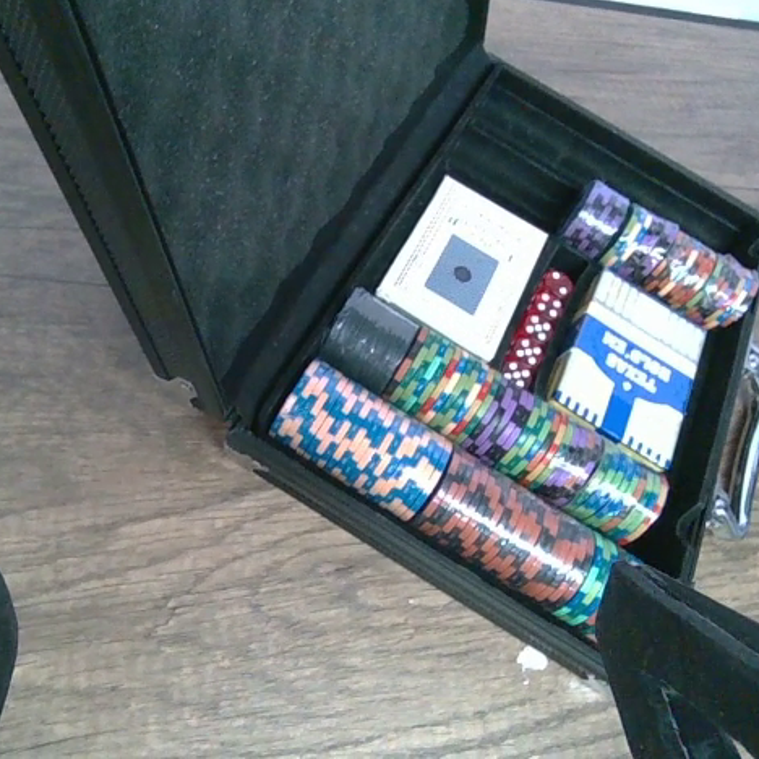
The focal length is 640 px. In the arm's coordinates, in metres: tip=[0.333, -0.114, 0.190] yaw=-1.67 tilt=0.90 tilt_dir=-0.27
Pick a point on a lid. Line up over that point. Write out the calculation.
Lid: at (216, 122)
Spot straight below the gripper: (214, 653)
Offset right in the image ≈ -0.017 m
Offset up in the image ≈ 0.145 m
Image right, in the arm's axes = (cos(yaw), sin(yaw)) = (cos(-1.67), sin(-1.67)) = (-0.099, -0.995)
Image up, in the arm's axes = (-sin(yaw), cos(yaw)) = (0.995, -0.099)
Move = offset right * image right + offset up * image up = -0.017 * (-0.099, -0.995) + 0.145 * (0.995, -0.099) = (0.146, 0.003) m
Goal = tip + move = (0.333, -0.114) + (0.146, 0.003) = (0.479, -0.111) m
Distance to move = sqrt(0.146^2 + 0.003^2) = 0.146 m
Lined up before moving (within 0.02 m)? 0.146 >= 0.02, so no
